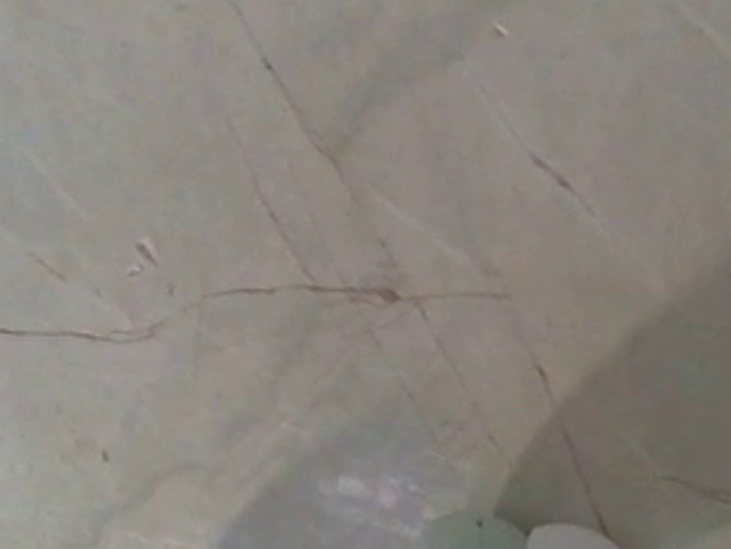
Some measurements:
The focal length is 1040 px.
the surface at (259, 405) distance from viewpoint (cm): 12.7
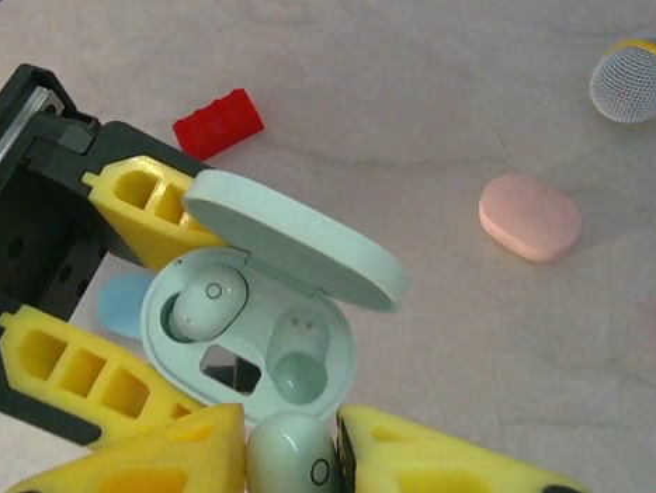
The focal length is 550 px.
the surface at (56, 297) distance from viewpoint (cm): 18.1
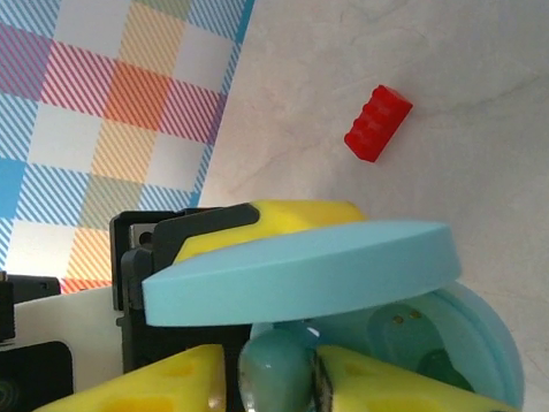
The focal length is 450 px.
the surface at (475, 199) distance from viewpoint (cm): 33.8
